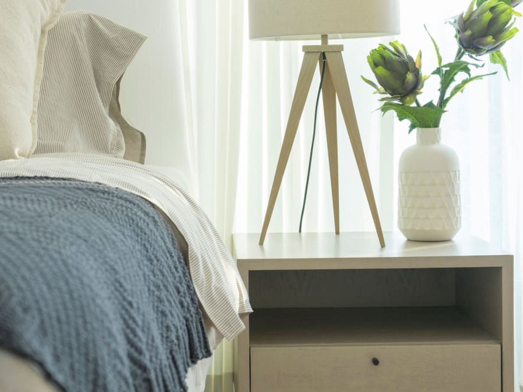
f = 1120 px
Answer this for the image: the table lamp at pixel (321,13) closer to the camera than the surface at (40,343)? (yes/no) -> no
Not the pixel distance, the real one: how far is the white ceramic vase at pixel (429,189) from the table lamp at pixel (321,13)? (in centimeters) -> 42.7
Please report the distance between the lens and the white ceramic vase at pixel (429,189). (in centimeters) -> 229.0
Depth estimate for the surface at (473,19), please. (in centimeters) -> 222.8
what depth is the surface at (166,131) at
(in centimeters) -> 242.1
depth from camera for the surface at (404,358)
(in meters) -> 2.165
